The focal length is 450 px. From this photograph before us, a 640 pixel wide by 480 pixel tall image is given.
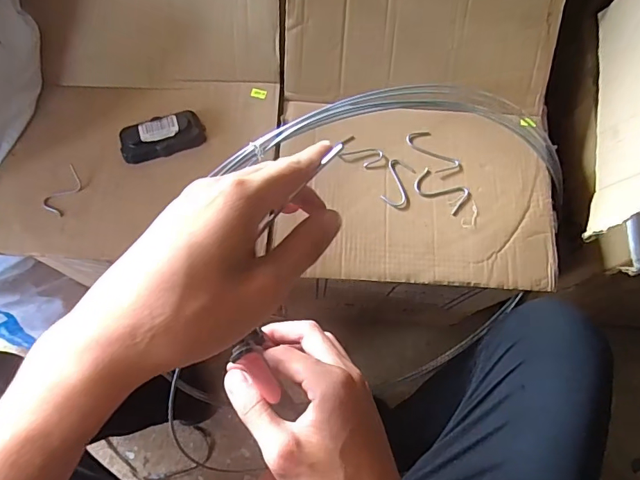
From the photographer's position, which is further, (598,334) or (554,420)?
(598,334)

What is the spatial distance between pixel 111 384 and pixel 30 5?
25.09 inches

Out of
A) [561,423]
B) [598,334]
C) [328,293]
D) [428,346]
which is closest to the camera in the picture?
[561,423]

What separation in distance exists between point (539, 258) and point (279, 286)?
18.21 inches

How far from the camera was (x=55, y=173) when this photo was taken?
1.901ft

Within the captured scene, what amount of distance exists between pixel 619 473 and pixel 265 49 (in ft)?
3.66

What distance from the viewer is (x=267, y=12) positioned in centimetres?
60.0

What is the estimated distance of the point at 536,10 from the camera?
602 mm

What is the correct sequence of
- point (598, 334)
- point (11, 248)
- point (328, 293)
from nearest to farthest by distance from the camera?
1. point (598, 334)
2. point (11, 248)
3. point (328, 293)

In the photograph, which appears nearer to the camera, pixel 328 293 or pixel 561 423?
pixel 561 423

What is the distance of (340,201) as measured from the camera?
1.910 ft

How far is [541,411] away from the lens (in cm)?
43.9

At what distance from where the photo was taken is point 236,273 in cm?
20.3

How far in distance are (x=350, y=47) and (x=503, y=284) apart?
0.37 metres

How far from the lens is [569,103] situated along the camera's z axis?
71.9 centimetres

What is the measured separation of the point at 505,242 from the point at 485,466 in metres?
0.27

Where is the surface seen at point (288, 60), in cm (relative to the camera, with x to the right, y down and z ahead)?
(-4.3, -24.8, 61.9)

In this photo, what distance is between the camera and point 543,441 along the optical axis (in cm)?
42.4

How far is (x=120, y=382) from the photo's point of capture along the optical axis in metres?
0.18

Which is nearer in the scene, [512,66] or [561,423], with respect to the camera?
[561,423]

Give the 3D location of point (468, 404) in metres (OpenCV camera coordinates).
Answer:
(0.160, 0.177, 0.484)

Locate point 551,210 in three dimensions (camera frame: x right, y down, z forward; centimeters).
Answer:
(30.8, -3.9, 59.5)

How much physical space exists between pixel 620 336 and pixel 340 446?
102.9 cm
